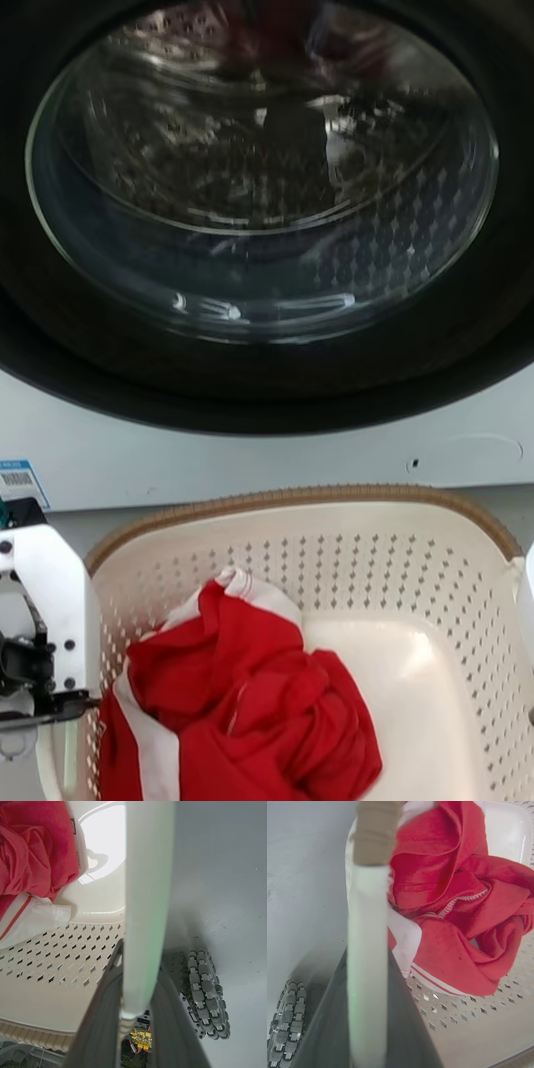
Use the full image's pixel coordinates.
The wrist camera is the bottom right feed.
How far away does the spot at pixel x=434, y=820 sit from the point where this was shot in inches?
5.8 inches, roughly.
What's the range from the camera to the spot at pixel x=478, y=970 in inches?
Its depth is about 6.8 inches.
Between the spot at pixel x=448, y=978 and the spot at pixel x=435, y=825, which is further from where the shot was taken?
The spot at pixel x=448, y=978 is the farther one.
